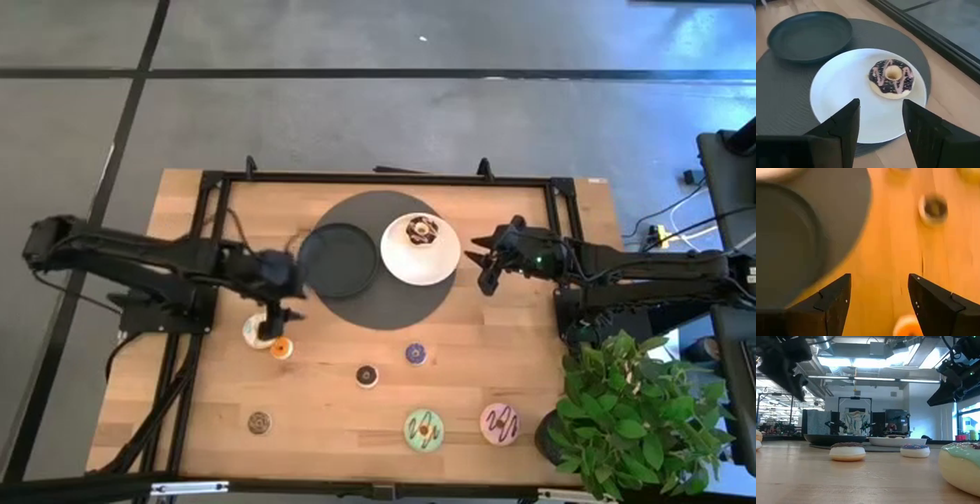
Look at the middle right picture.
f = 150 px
How much left-right adjustment before the fingers are lined up with the orange mini donut at x=908, y=326? [millimeters] Reply in plain English.
Answer: Seen from the wrist camera, the orange mini donut at x=908, y=326 is offset from the fingertips by 44mm to the right.
how far in front of the tool tip is the orange mini donut at x=908, y=326, along the approach
[millimeters] Reply in plain English.
Answer: Along the tool axis, the orange mini donut at x=908, y=326 sits beyond the tool tip by 60mm.
